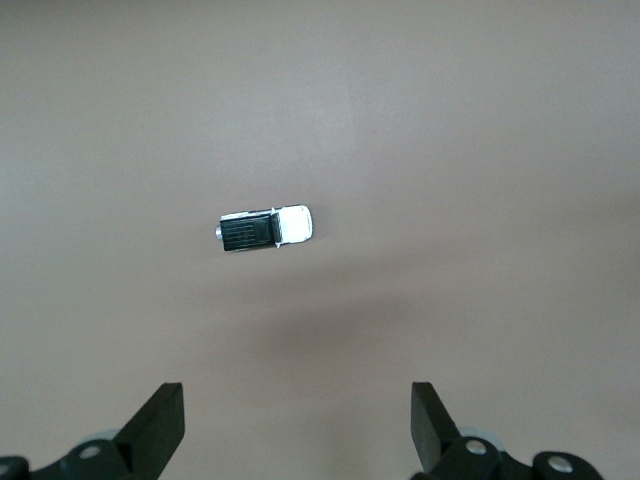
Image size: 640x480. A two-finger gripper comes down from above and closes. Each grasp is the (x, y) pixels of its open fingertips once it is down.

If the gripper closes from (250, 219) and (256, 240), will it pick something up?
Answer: No

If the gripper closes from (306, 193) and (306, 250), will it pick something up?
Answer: No

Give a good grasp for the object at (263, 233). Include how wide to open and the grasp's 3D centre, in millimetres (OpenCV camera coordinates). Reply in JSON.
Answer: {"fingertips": [[261, 203], [268, 250]], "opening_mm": 68, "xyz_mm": [-82, -24, 554]}

